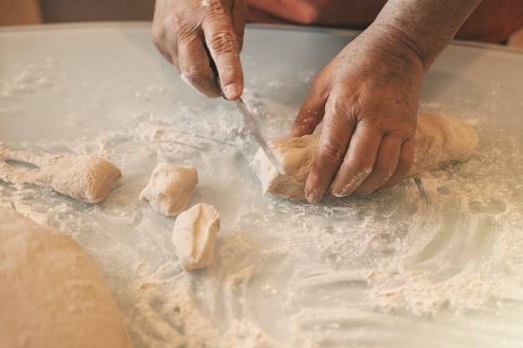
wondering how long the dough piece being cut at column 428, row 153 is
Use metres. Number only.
0.212

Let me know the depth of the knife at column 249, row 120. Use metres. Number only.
0.692

